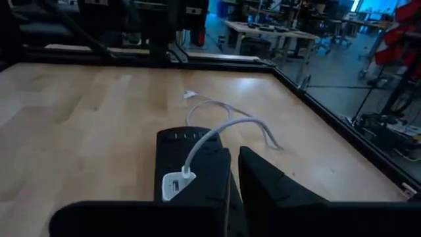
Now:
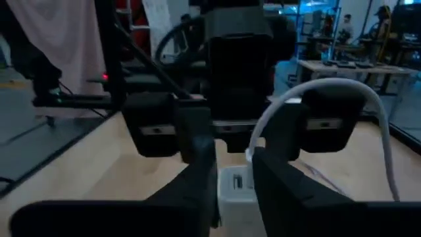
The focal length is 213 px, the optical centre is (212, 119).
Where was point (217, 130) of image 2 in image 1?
moved
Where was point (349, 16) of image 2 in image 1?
out of view
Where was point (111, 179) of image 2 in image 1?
[14, 129]
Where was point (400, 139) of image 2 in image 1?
[287, 86]
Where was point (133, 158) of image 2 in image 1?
[42, 110]
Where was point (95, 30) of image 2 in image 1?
out of view
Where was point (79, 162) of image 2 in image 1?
out of view
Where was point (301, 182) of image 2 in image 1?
on the gripper
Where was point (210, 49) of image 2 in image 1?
moved
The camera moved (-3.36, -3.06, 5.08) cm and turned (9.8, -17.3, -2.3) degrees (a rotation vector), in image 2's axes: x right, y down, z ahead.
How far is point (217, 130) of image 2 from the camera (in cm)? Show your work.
Match in image 1: it moved, so can't triangulate
Depth ~ 17.3 cm
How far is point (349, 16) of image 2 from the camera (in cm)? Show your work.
Match in image 1: out of view, so can't triangulate
Depth ~ 417.9 cm
